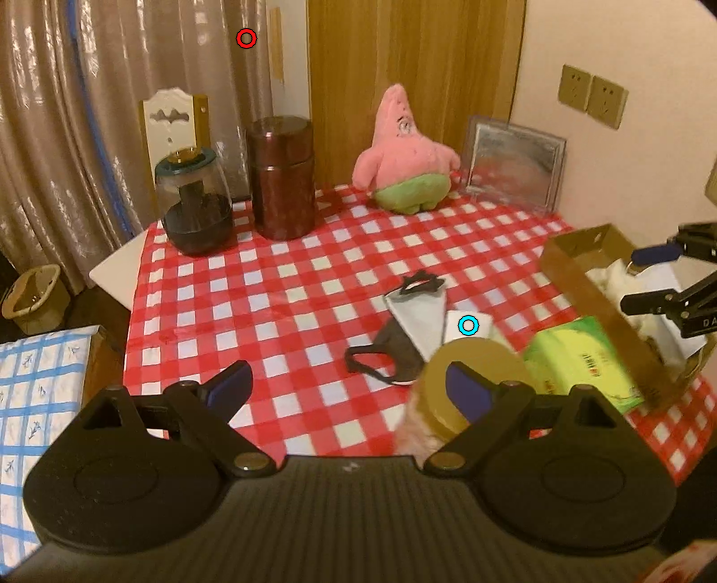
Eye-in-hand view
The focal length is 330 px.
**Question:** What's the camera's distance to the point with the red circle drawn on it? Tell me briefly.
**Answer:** The point with the red circle drawn on it sits about 102.2cm away.

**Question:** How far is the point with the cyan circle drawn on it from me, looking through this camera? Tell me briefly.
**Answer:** Its depth is about 39.0cm.

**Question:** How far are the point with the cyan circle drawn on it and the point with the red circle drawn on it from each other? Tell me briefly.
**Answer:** Roughly 133.0cm.

